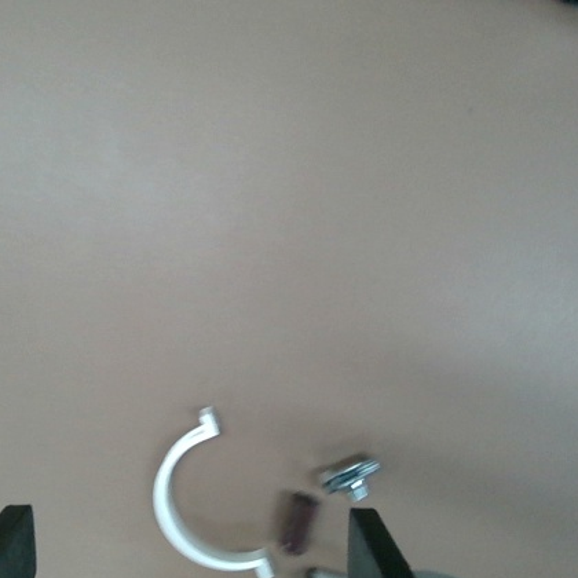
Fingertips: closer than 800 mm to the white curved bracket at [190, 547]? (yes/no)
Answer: Yes.
